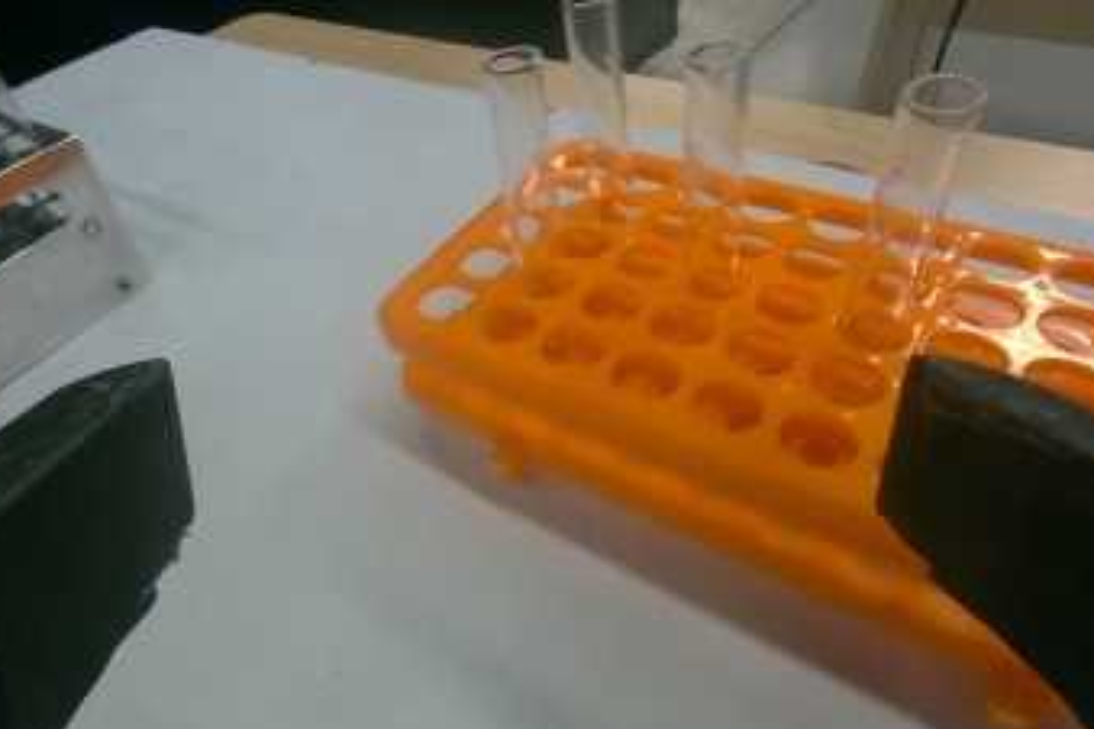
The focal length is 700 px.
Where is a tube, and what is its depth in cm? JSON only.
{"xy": [943, 98], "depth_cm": 14.4}
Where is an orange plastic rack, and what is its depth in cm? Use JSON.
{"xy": [705, 404], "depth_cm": 18.2}
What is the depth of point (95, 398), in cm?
7.2
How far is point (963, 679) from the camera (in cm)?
17.2
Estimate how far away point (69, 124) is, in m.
0.47
